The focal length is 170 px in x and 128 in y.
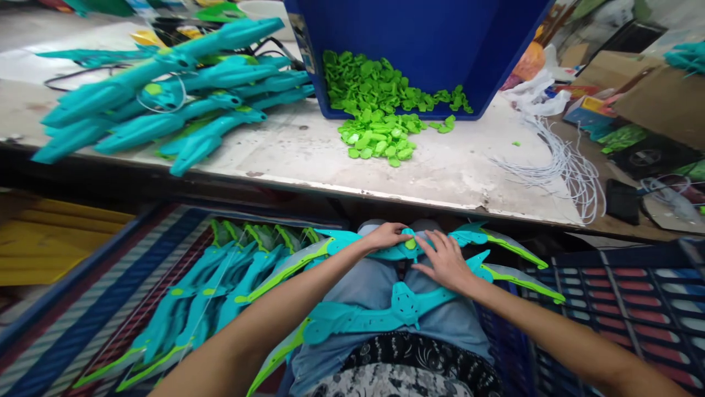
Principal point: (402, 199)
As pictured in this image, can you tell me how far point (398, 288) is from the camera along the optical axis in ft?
1.15

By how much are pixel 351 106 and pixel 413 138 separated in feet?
0.65

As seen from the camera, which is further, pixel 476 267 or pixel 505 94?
pixel 505 94

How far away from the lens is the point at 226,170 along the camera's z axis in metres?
0.35

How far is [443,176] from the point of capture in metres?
0.41

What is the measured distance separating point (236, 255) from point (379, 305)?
66.9 cm

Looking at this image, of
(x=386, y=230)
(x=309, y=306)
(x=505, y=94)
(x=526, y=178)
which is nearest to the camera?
(x=309, y=306)

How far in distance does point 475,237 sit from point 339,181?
36.0cm

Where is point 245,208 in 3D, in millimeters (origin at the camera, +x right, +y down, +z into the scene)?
(-601, 48, 667)

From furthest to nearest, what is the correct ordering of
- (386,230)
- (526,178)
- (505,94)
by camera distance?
(505,94) > (526,178) > (386,230)

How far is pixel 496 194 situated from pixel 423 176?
0.584 ft

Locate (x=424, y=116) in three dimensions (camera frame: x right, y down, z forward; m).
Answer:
(0.063, -0.323, 0.517)

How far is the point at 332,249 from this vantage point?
372mm

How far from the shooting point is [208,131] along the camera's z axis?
353 millimetres

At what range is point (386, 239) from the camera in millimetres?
335

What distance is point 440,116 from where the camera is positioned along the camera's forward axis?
0.52 metres

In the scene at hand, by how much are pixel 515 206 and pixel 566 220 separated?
121mm

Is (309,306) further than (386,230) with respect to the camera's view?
No

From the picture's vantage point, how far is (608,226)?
1.320ft

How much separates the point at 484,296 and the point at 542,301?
1.268 feet

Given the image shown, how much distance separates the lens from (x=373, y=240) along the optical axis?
32.2 centimetres

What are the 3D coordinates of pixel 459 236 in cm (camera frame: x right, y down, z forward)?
(13.5, 11.9, 42.1)

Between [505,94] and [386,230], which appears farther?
[505,94]
